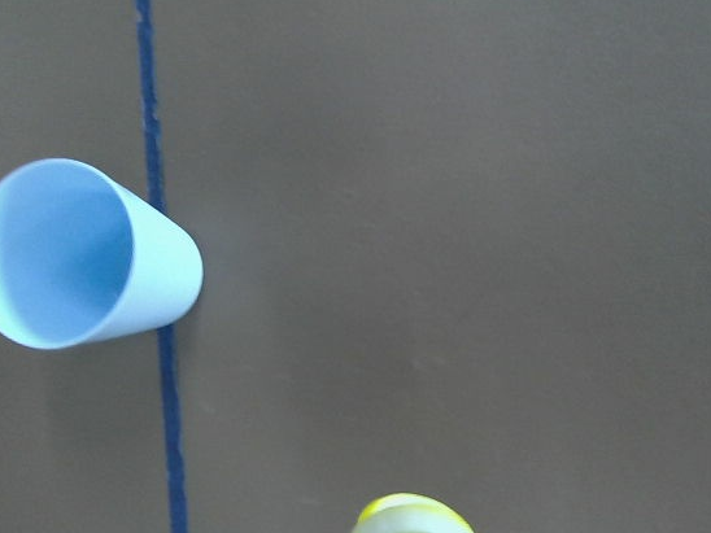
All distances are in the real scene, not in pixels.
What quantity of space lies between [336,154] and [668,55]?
169 millimetres

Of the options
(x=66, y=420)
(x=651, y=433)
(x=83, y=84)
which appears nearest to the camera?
(x=651, y=433)

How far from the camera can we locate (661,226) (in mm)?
282

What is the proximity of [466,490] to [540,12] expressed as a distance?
0.24 meters

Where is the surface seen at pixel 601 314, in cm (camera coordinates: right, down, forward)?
(11.7, 2.3, 28.2)

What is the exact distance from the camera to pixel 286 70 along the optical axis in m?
0.33

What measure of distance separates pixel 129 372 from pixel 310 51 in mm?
197

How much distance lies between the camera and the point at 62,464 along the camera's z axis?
321 mm

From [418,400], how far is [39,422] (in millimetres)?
206

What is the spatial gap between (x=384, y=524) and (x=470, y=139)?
208 millimetres

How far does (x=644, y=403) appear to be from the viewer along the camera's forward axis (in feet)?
0.90

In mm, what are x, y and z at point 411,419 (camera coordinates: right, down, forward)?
(28, 75, 292)

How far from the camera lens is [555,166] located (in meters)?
0.29

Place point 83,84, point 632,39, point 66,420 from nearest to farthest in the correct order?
point 632,39 → point 66,420 → point 83,84

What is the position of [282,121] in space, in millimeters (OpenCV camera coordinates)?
(-39, -77, 322)

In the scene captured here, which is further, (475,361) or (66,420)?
(66,420)

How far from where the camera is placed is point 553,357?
28.4cm

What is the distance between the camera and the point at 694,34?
28.8 centimetres

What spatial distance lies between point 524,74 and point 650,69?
0.194ft

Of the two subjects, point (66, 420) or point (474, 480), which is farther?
point (66, 420)

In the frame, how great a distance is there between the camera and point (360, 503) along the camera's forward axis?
0.29 metres

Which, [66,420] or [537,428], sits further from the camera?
[66,420]

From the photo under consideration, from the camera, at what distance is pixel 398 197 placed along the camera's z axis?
306 mm
